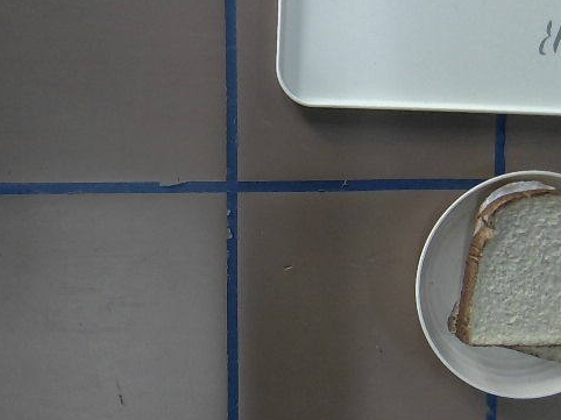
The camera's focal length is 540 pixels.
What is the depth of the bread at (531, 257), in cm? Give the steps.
Real span ≈ 13.9 cm
Edge pixels: (515, 348), (545, 184)
Span in pixels = √((545 - 515)² + (348 - 184)²) = 167 px
Depth = focal length · real span / span in pixels = 540 · 13.9 / 167 = 44.9 cm
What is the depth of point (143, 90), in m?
0.473
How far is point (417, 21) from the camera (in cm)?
47.0
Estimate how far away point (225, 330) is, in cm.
49.1
